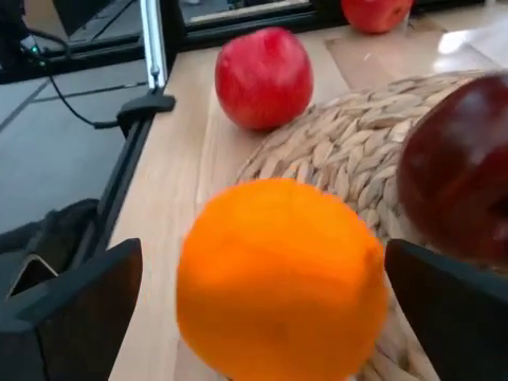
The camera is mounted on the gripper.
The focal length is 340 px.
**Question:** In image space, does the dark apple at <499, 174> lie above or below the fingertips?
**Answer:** In the image, the dark apple at <499, 174> is above the fingertips.

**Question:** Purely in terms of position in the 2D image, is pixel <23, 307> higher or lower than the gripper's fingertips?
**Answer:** In the 2D image, pixel <23, 307> appears lower than the gripper's fingertips.

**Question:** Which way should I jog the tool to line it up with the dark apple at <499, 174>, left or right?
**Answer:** Right.

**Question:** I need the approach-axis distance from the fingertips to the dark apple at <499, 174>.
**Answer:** Roughly 1.4 centimetres ahead of the tips.

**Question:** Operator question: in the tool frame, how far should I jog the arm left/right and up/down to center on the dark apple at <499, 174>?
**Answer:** The gripper should go 7.8 centimetres to the right and 2.1 centimetres up.

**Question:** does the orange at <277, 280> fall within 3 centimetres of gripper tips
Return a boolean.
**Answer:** True

